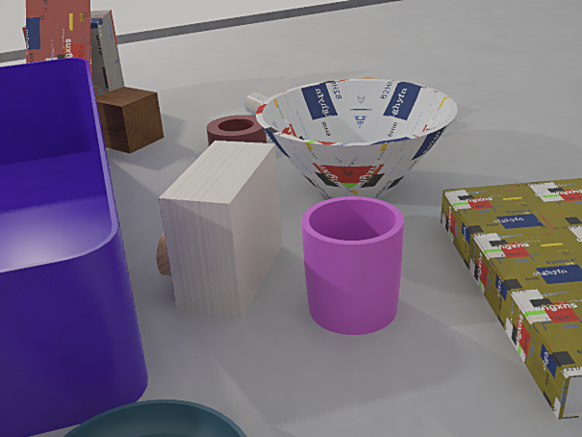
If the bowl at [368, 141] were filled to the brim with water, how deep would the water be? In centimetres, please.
5.8cm
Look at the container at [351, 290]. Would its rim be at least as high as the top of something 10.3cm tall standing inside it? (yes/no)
no
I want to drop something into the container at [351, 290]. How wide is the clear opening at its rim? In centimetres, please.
4.5cm
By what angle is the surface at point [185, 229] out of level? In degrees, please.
90 deg
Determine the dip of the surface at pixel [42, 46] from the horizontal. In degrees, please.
55 deg
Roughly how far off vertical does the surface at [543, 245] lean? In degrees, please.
90 deg
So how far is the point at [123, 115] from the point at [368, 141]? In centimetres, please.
21.4cm
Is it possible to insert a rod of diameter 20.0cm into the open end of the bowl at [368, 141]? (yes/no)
no
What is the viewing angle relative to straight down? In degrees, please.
62 deg
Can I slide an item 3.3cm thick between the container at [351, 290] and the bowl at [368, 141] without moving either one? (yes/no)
yes
